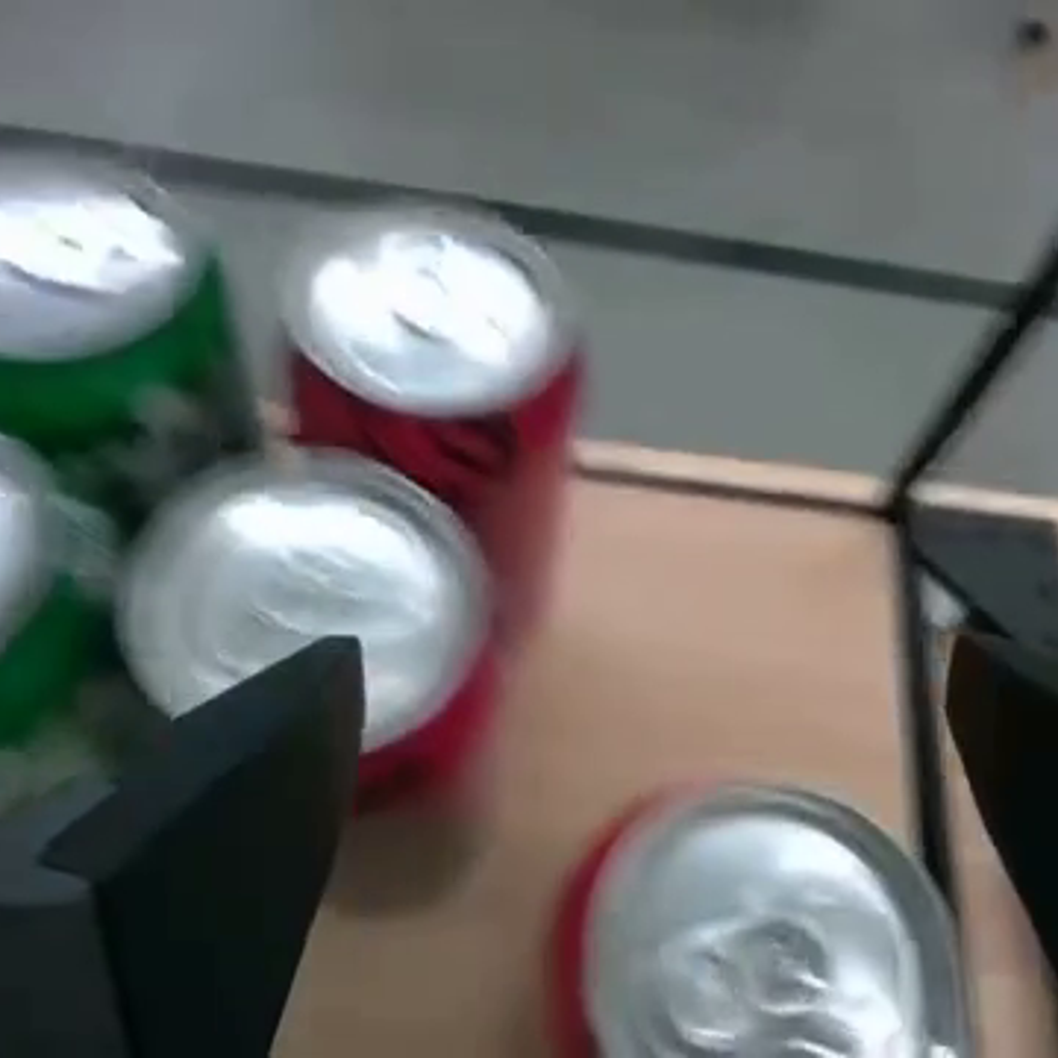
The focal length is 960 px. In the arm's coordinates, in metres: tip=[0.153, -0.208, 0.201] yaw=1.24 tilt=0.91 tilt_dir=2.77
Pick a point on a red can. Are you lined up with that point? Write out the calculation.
Red can: pixel (771, 927)
Where the gripper would land if lowered straight down: (638, 806)
Error right in the image ~ 0.019 m
Error up in the image ~ -0.018 m
Image right, in the arm's axes = (cos(yaw), sin(yaw)) = (cos(1.24), sin(1.24)) = (0.325, 0.946)
Image up, in the arm's axes = (-sin(yaw), cos(yaw)) = (-0.946, 0.325)
Move = error right * image right + error up * image up = 0.019 * (0.325, 0.946) + (-0.018) * (-0.946, 0.325) = (0.023, 0.012) m
Goal = tip + move = (0.153, -0.208) + (0.023, 0.012) = (0.176, -0.196) m
Distance to move = sqrt(0.023**2 + 0.012**2) = 0.026 m
Lined up (within 0.02 m)? 0.026 >= 0.02, so no
